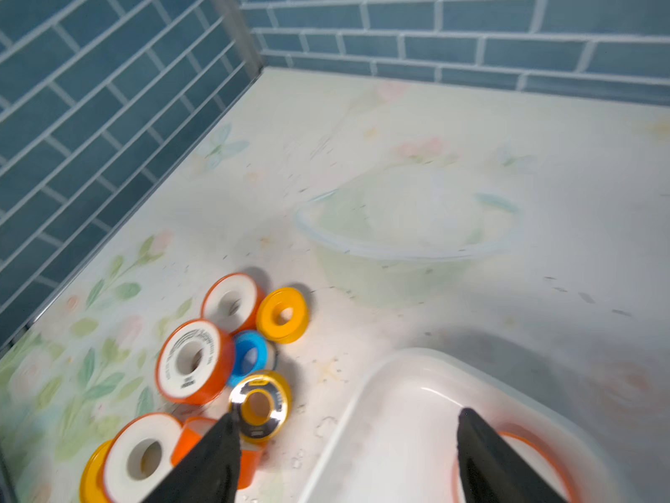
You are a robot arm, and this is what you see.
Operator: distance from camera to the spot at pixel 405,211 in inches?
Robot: Approx. 13.8 inches.
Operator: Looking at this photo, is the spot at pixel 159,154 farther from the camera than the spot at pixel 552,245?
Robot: Yes.
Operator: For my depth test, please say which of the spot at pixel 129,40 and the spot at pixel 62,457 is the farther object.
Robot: The spot at pixel 129,40.
